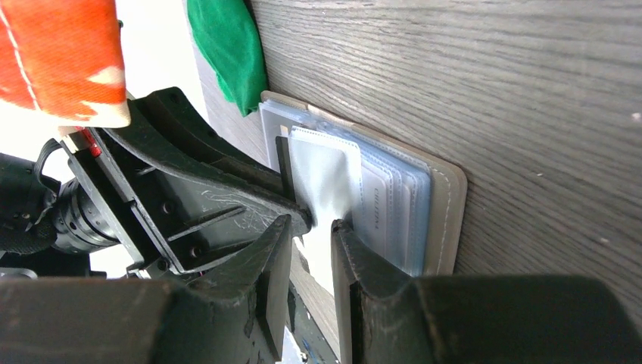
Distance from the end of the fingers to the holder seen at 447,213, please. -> about 6.4 centimeters
